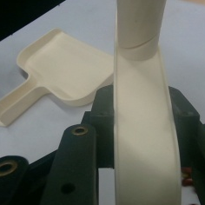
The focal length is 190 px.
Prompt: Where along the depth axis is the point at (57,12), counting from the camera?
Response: 41.8cm.

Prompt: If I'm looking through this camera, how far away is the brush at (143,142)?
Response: 7.3cm.

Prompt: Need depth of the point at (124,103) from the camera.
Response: 8.4cm.

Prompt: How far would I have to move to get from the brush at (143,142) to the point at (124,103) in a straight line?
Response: 2.0cm.

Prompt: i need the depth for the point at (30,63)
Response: 32.5cm.

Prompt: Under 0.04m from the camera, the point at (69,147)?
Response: No.

